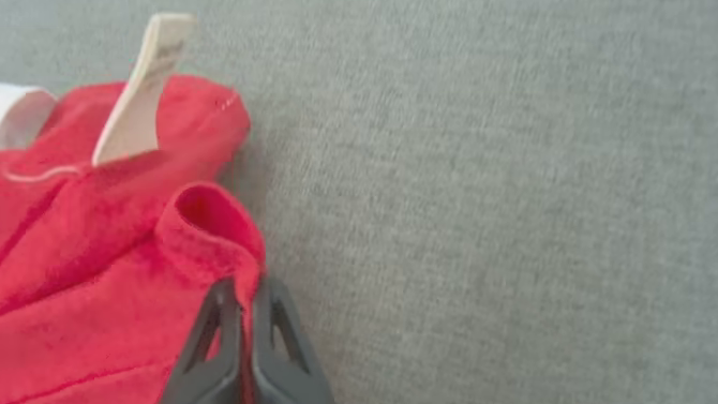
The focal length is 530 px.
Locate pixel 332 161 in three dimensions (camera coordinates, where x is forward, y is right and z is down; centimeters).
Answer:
(16.0, -0.8, -1.2)

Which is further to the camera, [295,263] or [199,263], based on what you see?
[295,263]

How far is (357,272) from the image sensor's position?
0.141 metres

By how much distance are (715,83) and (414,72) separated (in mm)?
78

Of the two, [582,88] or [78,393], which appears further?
[582,88]

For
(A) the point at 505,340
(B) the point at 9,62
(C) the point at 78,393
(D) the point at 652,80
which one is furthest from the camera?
(B) the point at 9,62

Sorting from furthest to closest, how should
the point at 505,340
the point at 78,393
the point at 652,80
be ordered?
the point at 652,80 > the point at 505,340 > the point at 78,393

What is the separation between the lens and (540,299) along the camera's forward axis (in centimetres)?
13.0

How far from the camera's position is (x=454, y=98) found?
6.48 inches

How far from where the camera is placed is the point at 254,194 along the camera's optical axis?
0.159 metres

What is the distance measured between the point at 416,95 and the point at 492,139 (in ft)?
0.090

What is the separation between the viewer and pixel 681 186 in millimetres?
139

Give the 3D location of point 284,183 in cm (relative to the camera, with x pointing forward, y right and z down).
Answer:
(15.9, -2.3, -0.5)

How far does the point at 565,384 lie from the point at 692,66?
0.309ft

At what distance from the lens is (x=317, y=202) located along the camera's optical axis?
0.505 feet

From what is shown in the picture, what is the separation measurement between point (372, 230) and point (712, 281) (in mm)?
76

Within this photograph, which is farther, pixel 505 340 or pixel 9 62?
pixel 9 62

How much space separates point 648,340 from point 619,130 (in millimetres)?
56

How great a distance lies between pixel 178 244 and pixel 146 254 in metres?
0.012

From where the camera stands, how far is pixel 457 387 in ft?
0.405

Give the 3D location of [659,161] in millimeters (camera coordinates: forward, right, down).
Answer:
(144, 73, -10)

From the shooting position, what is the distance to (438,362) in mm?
126

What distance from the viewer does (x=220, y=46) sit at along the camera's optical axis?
0.647ft
